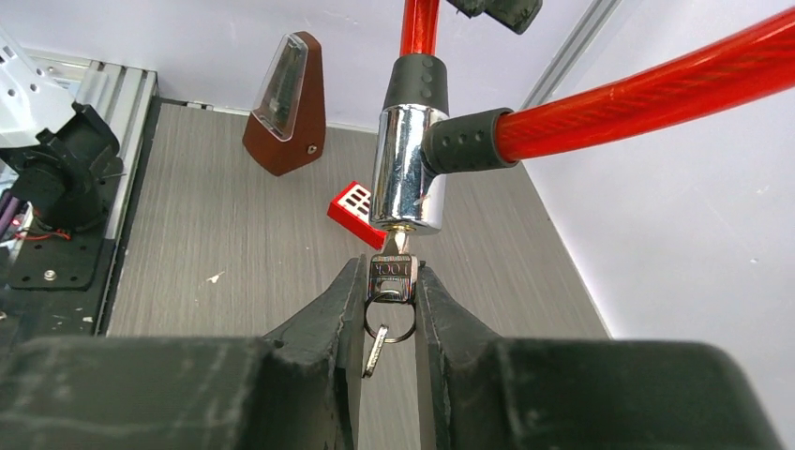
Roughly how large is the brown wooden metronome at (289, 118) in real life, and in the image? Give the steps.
True size ≈ 20.8 cm
Edges: (273, 173), (314, 39)
Apparent size = √((314 − 273)² + (173 − 39)²) = 140 px
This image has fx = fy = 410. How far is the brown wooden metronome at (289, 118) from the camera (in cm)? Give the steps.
Depth = focal length × true size ÷ apparent size = 410 × 20.8 ÷ 140 = 60.9 cm
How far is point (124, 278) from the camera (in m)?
0.463
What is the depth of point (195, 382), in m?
0.033
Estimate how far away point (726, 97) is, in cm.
7.7
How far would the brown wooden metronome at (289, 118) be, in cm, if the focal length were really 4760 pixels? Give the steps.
Depth = focal length × true size ÷ apparent size = 4760 × 20.8 ÷ 140 = 707.2 cm
